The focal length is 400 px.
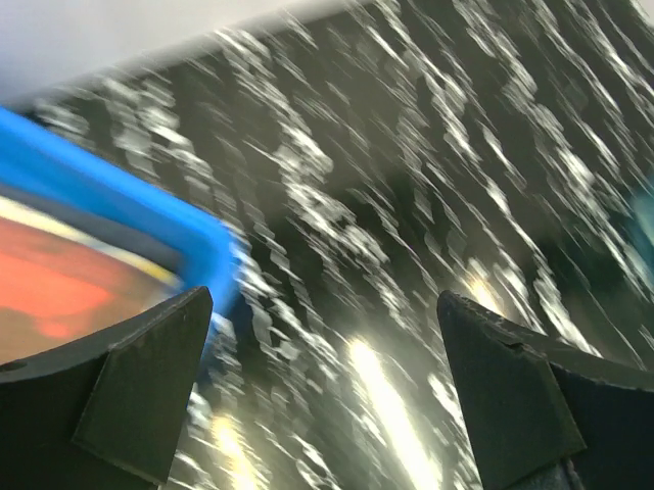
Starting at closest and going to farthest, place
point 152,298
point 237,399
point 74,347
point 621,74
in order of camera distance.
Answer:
point 74,347, point 152,298, point 237,399, point 621,74

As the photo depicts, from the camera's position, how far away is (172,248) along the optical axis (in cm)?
41.7

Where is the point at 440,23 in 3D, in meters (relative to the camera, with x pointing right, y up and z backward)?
(0.160, 0.321, -0.563)

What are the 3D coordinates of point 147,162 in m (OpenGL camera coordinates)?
(-0.215, 0.102, -0.470)

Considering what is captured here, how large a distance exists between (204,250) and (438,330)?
0.274m

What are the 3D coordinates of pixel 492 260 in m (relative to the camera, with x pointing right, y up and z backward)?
(0.200, -0.015, -0.485)

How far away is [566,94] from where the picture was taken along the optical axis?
1.824ft

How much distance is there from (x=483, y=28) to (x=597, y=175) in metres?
0.262

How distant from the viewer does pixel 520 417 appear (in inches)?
3.39

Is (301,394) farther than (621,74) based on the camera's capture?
No

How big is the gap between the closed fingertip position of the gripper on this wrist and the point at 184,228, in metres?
0.232

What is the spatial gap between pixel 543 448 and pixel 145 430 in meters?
0.091

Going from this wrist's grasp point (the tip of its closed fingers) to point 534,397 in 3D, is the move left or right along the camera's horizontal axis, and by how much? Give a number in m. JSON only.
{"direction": "right", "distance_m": 0.044}

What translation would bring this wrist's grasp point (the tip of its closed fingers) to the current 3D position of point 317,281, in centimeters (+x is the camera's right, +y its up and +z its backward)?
(-1.1, -1.8, -30.8)

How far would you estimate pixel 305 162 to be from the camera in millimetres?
491

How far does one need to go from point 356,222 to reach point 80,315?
11.93 inches

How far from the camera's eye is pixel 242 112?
49.8cm

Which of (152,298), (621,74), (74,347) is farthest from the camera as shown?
(621,74)

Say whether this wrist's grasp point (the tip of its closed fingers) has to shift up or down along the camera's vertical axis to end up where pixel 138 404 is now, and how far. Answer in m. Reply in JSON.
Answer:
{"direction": "down", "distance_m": 0.018}

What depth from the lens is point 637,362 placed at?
18.63 inches

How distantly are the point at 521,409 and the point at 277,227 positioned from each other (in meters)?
0.400

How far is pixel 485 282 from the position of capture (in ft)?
1.567

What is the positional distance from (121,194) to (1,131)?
0.126 m

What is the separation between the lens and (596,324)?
47.9 centimetres

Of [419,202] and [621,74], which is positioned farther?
[621,74]

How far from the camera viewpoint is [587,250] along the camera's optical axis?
502 millimetres
